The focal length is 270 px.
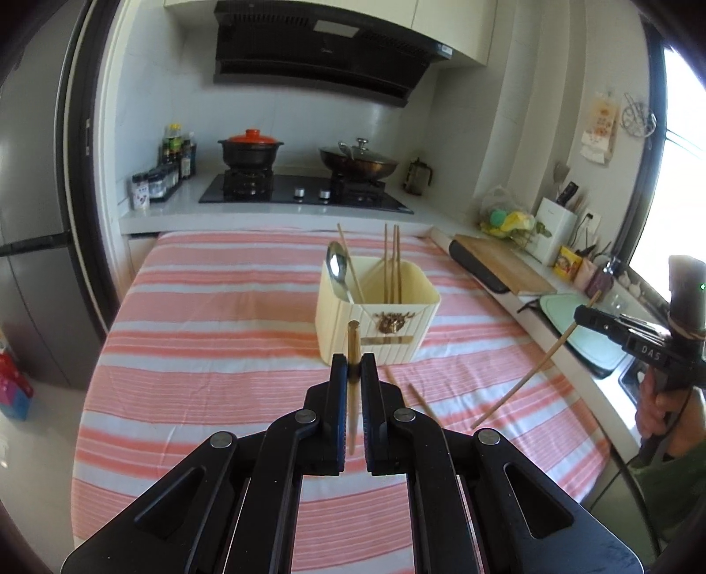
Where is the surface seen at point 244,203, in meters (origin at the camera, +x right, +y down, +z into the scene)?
(-0.323, -0.271, 0.755)

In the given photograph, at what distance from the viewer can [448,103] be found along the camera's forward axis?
1017 mm

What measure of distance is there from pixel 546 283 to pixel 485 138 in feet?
2.027

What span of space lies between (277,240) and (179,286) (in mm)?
304

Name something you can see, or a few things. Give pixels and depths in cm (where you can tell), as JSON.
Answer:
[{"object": "cream ribbed plastic utensil holder", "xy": [397, 322], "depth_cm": 36.1}, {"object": "slim wooden chopstick", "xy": [352, 349]}, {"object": "pink-and-white striped counter", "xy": [220, 353], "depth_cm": 36.7}, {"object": "steel spoon", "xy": [337, 269], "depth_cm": 39.2}]

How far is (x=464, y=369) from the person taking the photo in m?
0.438

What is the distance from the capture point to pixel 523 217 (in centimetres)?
82.9

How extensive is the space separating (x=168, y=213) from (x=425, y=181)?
1.134 metres

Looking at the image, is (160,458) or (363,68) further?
(363,68)

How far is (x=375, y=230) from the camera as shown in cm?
84.6

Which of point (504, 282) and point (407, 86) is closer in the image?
point (504, 282)

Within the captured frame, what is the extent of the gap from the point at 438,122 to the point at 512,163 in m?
0.426

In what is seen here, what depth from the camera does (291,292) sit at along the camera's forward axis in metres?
0.524

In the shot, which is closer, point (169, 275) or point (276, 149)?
point (169, 275)

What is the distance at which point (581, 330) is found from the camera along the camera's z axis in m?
0.491

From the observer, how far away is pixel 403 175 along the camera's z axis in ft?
4.448

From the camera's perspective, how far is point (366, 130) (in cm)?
116.5

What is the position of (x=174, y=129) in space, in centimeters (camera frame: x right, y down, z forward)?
(-72.4, -66.9, 79.8)
